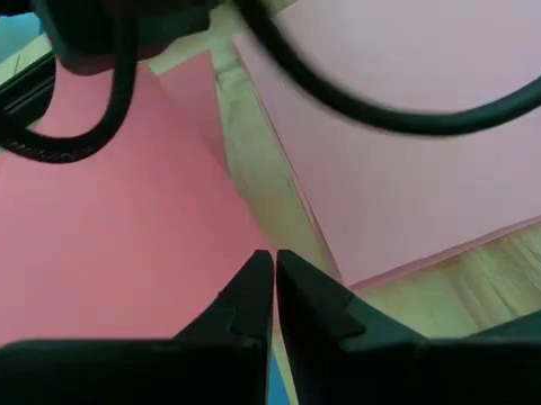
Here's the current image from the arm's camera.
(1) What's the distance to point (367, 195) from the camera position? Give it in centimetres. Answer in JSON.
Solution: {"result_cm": 19.9}
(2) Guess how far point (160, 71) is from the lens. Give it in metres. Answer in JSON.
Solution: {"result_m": 0.326}
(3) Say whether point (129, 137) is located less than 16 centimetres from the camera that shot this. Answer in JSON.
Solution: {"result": false}
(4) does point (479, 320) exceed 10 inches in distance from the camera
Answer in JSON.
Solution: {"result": false}
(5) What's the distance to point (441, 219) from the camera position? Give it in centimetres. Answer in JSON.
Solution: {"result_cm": 17.9}
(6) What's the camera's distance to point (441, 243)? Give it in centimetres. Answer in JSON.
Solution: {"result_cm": 17.4}
